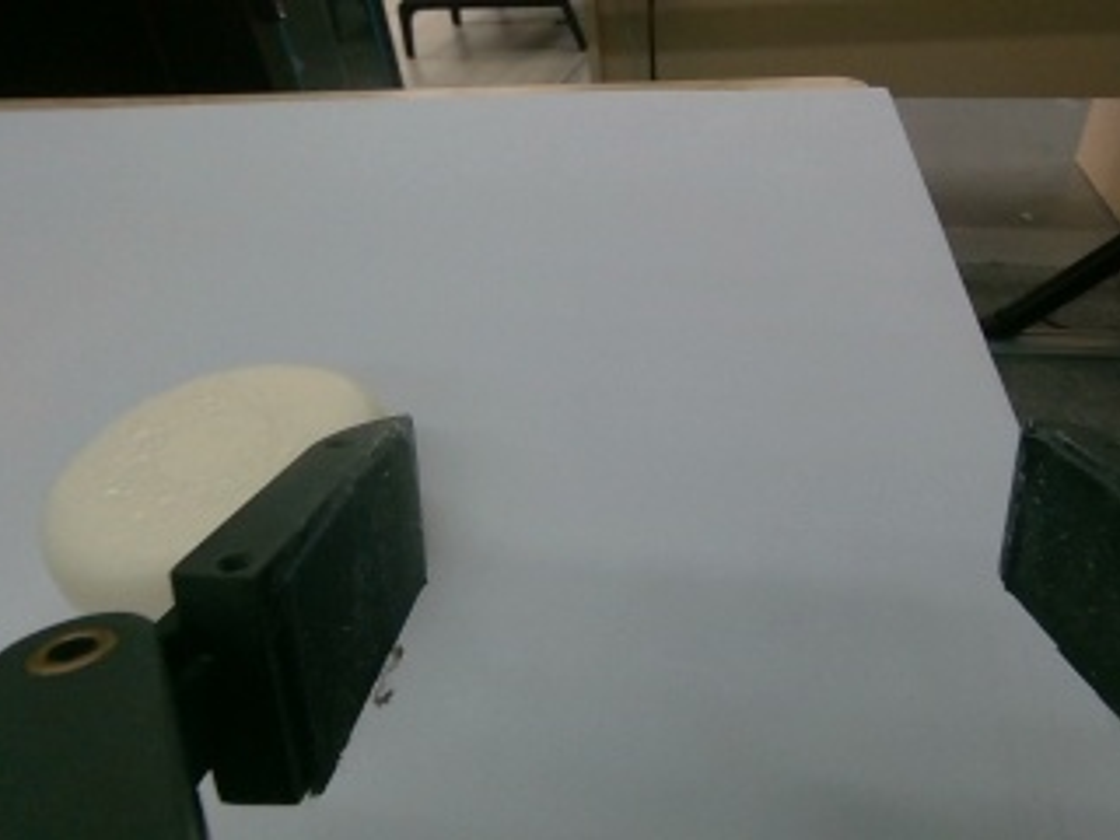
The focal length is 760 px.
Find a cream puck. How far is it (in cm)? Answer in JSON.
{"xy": [176, 463], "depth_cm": 14.5}
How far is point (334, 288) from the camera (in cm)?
26.8
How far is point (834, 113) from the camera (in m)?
0.360
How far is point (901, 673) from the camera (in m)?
0.133
